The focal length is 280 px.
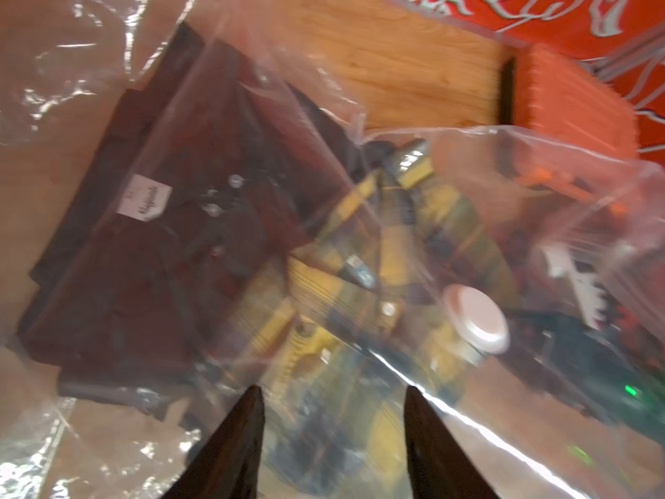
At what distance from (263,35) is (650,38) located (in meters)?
0.724

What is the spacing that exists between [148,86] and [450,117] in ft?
1.230

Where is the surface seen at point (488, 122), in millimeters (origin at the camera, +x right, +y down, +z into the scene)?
(242, -185, 433)

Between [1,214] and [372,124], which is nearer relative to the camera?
[1,214]

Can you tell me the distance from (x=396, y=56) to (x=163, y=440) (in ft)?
1.574

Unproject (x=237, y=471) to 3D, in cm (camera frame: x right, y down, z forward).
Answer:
(-2.7, 5.8, 7.9)

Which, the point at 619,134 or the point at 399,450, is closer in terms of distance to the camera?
the point at 399,450

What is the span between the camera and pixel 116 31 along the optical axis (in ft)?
0.824

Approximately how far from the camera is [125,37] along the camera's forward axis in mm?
254

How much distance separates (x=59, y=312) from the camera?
0.216 m

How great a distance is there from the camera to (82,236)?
228 mm

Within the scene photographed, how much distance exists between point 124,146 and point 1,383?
18.9cm

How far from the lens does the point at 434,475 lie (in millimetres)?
73

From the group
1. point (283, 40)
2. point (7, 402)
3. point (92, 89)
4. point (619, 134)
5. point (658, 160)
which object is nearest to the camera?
point (7, 402)

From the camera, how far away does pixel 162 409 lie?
235mm

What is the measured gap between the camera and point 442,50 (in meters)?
0.414

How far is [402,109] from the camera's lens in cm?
37.1
